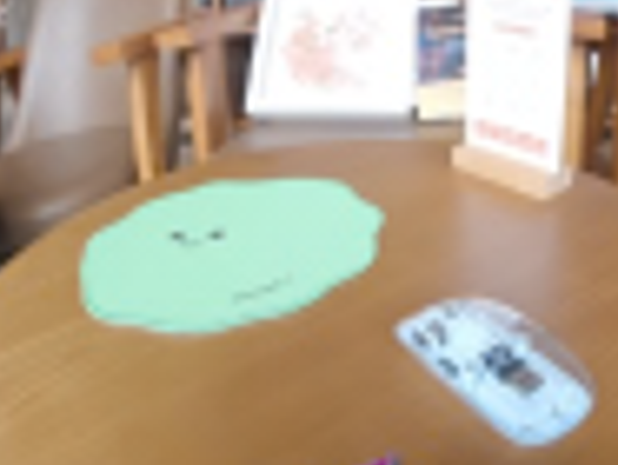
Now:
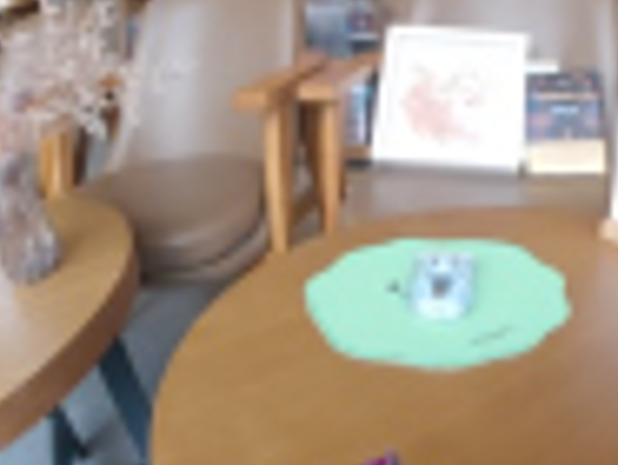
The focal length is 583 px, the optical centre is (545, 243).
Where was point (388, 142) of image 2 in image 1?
[268, 93]
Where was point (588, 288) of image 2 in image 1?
[416, 230]
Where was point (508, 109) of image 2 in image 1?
[398, 49]
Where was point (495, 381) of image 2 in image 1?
[243, 353]
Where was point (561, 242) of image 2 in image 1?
[402, 176]
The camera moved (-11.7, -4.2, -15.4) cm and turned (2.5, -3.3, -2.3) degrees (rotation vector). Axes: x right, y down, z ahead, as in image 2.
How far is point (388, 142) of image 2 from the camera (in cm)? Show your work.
Match in image 1: (268, 93)
Lens distortion: too large to triangulate
Depth by eye ~ 110.1 cm
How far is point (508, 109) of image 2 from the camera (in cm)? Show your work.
Match in image 1: (398, 49)
Lens distortion: too large to triangulate
Depth by eye ~ 113.6 cm
